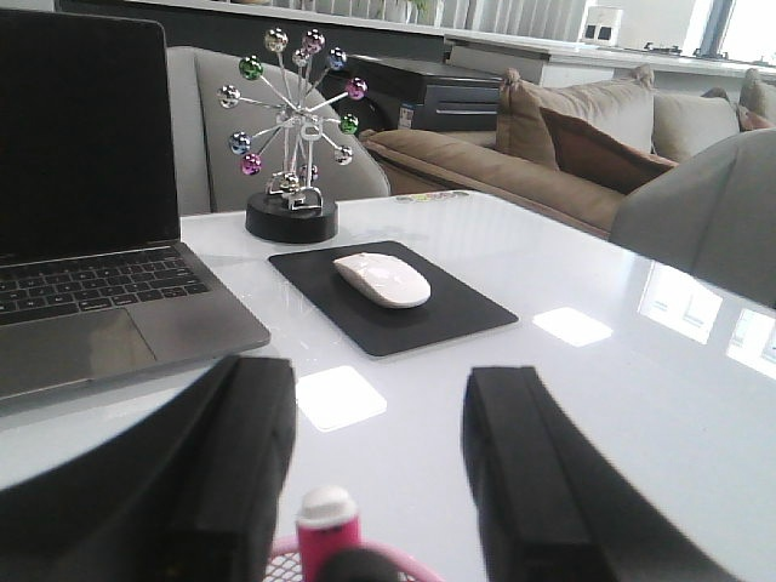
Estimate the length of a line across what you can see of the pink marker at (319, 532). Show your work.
True size ≈ 1.9 cm
Opposite edges: (297, 535), (360, 529)
Size in the image = √((360 − 297)² + (535 − 529)²) = 63 px
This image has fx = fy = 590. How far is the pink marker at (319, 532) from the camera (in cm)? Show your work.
Depth = focal length × true size ÷ size in the image = 590 × 1.9 ÷ 63 = 17.8 cm
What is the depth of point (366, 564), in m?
0.171
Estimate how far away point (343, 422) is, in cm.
38.3
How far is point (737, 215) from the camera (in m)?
0.916
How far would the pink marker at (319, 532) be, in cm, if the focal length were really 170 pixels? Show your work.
Depth = focal length × true size ÷ size in the image = 170 × 1.9 ÷ 63 = 5.1 cm
